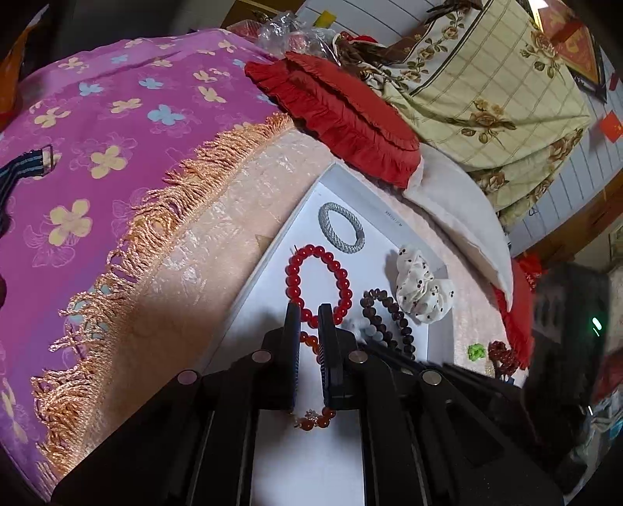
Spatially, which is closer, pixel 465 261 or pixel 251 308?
pixel 251 308

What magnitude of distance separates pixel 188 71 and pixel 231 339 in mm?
387

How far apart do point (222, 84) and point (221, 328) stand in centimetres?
35.5

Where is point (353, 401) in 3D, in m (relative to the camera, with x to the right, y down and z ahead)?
(0.015, 0.048, 0.067)

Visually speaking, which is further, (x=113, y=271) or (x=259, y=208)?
(x=259, y=208)

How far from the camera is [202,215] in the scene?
16.6cm

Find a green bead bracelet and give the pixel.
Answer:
[477,351]

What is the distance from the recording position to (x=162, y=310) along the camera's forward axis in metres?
0.12

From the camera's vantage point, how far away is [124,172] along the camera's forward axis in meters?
0.14

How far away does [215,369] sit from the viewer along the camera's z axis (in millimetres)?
118

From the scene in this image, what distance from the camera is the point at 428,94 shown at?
26.49 inches

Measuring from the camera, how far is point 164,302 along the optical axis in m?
0.12

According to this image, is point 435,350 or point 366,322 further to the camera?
point 435,350

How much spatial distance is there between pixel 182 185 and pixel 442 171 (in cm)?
47.3

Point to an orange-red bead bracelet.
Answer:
(312, 419)

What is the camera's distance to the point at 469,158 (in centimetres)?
67.1

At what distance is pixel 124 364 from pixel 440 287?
0.915ft

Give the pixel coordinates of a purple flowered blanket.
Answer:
(97,156)

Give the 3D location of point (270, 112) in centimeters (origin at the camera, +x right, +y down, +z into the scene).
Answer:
(-5.7, -21.4, 31.2)

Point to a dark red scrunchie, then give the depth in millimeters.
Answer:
(502, 350), 326 millimeters

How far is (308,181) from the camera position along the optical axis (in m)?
0.26
